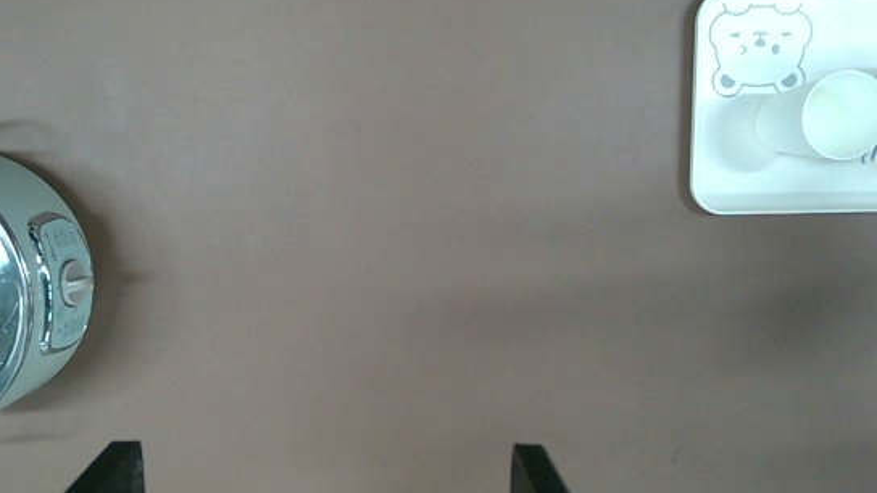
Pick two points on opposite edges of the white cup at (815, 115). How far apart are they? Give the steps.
True span ≈ 6.7 cm
Edge pixels: (815, 81), (815, 157)
Apparent span = 157 − 81 = 76 px
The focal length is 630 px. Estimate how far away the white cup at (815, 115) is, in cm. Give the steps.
Distance from the camera = focal length × true span ÷ apparent span = 630 × 6.7 ÷ 76 = 55.5 cm
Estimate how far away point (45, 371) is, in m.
0.555
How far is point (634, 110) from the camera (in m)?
0.618
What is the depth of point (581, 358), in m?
0.643
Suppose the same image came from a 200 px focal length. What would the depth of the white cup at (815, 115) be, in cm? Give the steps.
Distance from the camera = focal length × true span ÷ apparent span = 200 × 6.7 ÷ 76 = 17.6 cm
